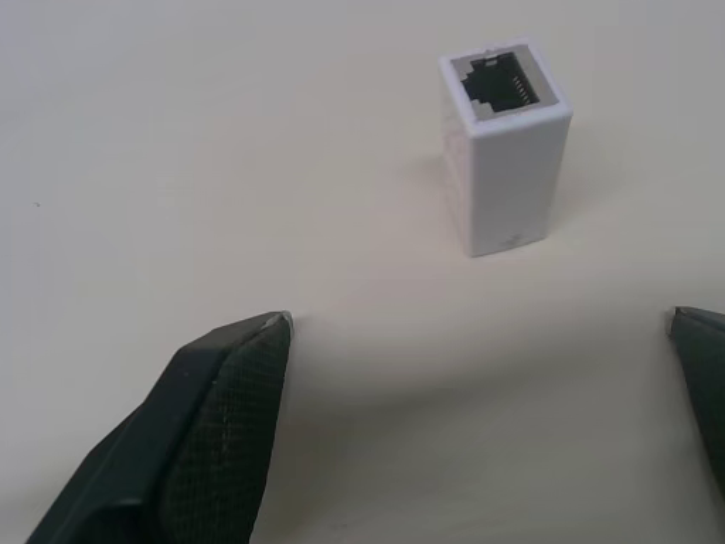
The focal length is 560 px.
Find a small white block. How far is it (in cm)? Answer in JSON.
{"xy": [509, 115], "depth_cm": 8.4}
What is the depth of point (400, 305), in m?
0.105
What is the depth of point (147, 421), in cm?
6.3
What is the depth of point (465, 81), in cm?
8.8
